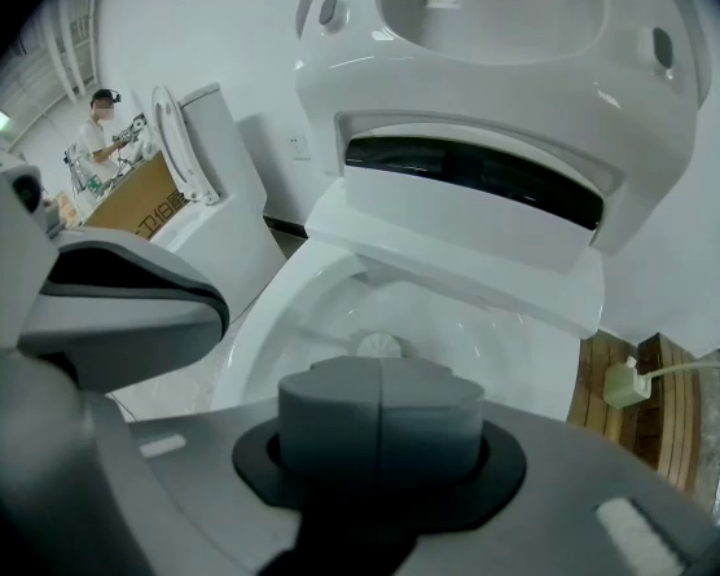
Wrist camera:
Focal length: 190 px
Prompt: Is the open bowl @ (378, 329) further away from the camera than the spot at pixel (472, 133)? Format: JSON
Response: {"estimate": true}

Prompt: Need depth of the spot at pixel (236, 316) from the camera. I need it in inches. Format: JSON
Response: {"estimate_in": 29.2}

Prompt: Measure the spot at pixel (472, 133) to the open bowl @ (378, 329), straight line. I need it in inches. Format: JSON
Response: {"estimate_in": 12.8}

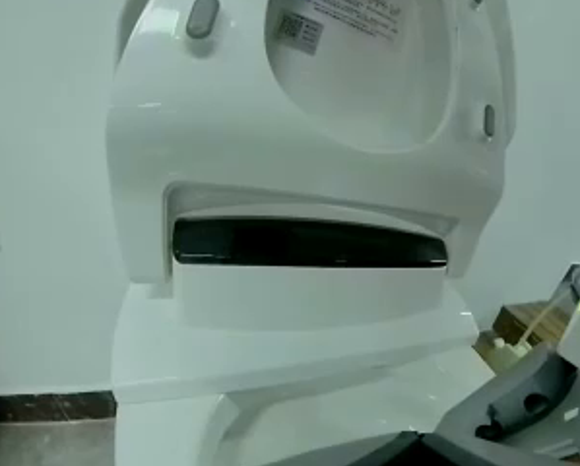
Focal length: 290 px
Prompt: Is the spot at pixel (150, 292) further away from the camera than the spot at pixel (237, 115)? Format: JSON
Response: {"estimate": true}

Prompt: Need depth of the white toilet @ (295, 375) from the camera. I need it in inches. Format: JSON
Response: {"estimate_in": 10.1}

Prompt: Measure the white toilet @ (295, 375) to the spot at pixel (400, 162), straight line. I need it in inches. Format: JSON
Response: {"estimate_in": 8.7}

